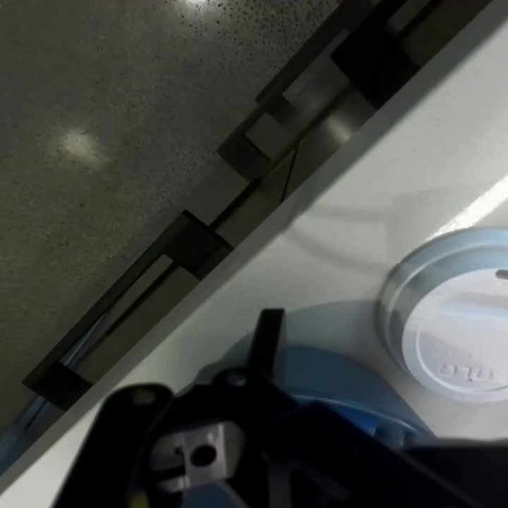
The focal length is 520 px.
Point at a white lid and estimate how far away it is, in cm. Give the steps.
Location: (483, 324)
Endpoints: (445, 395), (505, 230)
Size in pixels = sqrt((505 - 445)^2 + (395 - 230)^2) = 176 px
True size ≈ 8.2 cm
Distance from the camera = focal length * true size / size in pixels = 520 * 8.2 / 176 = 24.2 cm
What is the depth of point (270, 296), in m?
0.245
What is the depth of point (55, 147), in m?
1.118
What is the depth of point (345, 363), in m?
0.243
